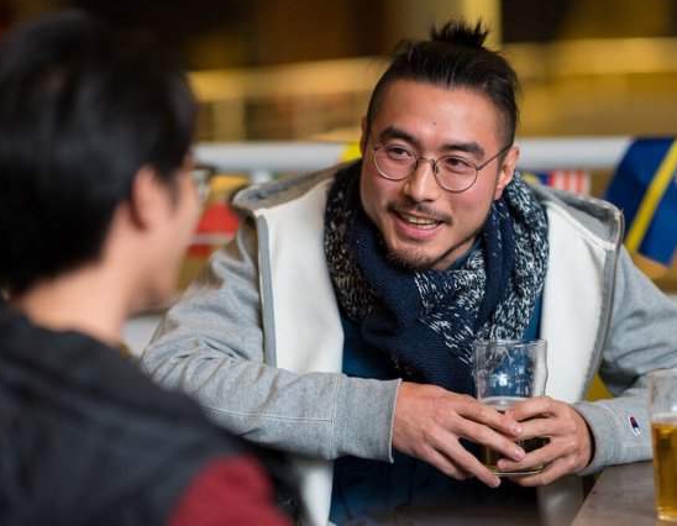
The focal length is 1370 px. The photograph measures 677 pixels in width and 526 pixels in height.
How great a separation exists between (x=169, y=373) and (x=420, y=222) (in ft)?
1.32

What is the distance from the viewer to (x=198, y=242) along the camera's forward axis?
311 cm

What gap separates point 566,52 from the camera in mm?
11544

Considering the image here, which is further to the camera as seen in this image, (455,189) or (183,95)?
(455,189)

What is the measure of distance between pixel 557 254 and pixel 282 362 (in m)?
0.43

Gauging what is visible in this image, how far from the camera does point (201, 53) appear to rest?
44.7 ft

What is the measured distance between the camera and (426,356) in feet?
6.17

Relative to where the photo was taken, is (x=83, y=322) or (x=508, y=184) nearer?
(x=83, y=322)

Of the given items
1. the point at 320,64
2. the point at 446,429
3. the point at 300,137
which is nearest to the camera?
the point at 446,429

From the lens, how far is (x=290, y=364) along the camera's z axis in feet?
6.40

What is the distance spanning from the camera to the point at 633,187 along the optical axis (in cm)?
266

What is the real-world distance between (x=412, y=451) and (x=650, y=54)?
1000 centimetres

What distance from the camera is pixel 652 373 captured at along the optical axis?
1488mm

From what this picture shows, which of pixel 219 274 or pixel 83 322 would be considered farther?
pixel 219 274

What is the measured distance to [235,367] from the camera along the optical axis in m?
1.83

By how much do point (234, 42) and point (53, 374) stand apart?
13.0 m

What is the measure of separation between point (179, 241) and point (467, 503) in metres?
1.04

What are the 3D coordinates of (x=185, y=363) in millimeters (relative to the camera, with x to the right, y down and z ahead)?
(-208, 137, 1858)

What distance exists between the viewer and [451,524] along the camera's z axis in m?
1.95

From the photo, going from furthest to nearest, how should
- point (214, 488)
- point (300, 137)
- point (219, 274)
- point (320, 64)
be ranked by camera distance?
point (320, 64)
point (300, 137)
point (219, 274)
point (214, 488)

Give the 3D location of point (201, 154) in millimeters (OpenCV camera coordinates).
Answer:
(-305, -241, 3052)

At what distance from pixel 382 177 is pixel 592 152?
3.46 feet

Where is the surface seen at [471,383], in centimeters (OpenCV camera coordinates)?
(18, 17, 189)
